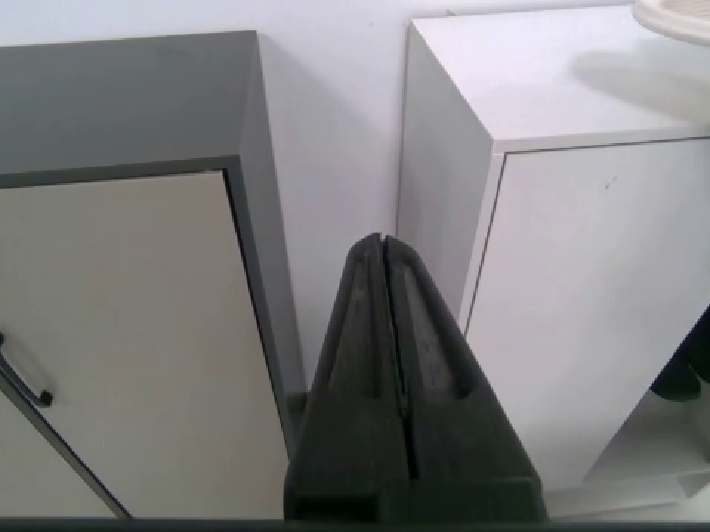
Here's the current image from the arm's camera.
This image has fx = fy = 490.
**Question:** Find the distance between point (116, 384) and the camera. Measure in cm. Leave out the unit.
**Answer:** 48.0

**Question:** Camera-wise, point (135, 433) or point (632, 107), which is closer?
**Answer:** point (632, 107)

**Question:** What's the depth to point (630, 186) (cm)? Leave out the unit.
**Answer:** 37.3

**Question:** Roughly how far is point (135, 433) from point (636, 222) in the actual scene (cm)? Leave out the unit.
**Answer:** 54.8

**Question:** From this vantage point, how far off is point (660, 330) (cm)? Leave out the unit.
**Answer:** 52.2

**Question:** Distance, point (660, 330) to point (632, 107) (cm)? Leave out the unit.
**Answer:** 27.0

